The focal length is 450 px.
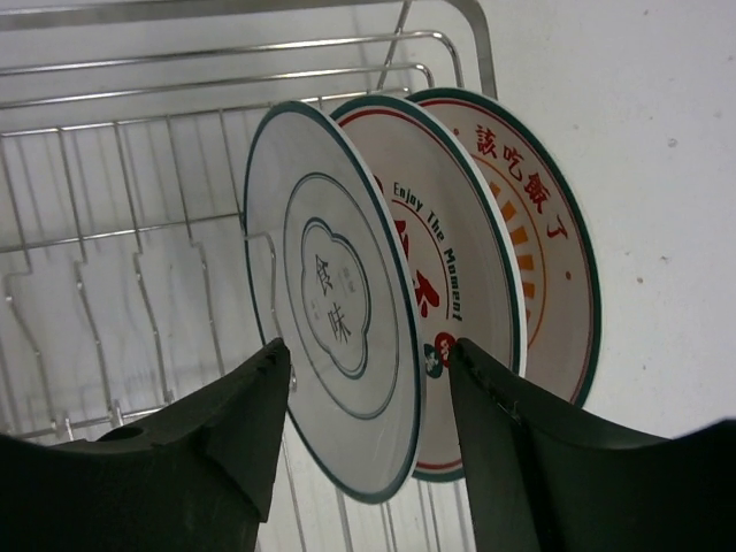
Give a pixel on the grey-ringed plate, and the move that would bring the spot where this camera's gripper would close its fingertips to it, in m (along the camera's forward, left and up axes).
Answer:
(366, 351), offset (0.040, 0.001, -0.007)

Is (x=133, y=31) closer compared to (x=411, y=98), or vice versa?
(x=411, y=98)

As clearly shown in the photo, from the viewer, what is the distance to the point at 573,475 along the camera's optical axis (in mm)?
58

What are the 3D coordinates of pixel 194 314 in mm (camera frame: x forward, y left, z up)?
(288, 114, -23)

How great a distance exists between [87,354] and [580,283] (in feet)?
0.93

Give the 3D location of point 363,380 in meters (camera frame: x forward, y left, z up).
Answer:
(0.196, 0.004, -0.044)

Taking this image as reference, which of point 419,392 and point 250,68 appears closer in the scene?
point 419,392

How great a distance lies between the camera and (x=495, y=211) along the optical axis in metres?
0.14

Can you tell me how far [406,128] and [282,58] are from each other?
0.504 ft

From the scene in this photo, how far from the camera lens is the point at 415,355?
0.15 m

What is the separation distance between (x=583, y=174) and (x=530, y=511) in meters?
0.30

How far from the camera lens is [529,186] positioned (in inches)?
6.54

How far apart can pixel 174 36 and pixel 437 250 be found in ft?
0.71

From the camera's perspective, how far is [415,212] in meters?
0.19

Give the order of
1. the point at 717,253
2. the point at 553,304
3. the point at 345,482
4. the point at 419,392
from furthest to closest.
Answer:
the point at 717,253, the point at 345,482, the point at 553,304, the point at 419,392

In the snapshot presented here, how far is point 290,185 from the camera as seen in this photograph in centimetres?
20.5

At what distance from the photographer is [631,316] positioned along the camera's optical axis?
0.35m

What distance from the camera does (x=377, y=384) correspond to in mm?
184
